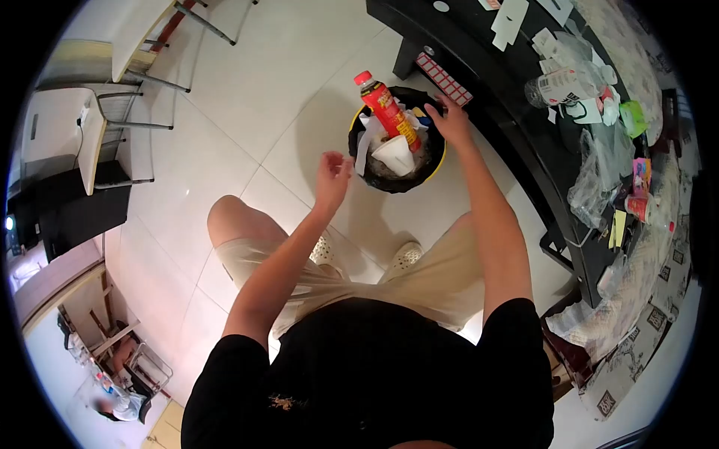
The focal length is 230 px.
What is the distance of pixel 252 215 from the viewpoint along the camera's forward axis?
1.634ft

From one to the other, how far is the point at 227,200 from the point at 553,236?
119.8 centimetres

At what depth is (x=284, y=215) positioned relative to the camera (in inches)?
33.23

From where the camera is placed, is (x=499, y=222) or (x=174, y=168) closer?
(x=499, y=222)

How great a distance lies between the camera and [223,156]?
809 mm

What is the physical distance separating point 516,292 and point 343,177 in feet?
1.253

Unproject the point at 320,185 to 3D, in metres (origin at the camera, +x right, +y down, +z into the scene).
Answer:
(-0.070, -0.091, 0.452)

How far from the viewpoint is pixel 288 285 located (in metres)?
0.405

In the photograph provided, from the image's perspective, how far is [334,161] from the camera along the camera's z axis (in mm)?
491

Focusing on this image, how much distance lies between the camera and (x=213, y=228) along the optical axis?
1.506 ft

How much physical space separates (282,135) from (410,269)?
652mm

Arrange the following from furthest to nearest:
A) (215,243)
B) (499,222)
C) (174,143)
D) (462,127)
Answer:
(174,143), (215,243), (462,127), (499,222)

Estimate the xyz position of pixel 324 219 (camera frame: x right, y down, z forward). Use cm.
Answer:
(-5.9, -2.2, 44.3)

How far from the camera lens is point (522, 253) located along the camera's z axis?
310mm

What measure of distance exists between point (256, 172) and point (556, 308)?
1604 millimetres

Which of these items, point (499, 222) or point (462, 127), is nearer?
point (499, 222)

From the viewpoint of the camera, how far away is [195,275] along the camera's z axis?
1039 millimetres

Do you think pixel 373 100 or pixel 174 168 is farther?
pixel 174 168

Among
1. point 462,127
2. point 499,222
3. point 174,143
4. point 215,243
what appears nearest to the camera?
point 499,222

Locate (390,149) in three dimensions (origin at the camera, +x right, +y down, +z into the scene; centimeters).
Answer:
(8.2, -18.9, 50.4)

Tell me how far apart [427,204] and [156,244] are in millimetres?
1531

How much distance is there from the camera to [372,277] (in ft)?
2.883

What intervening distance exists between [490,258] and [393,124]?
0.352m
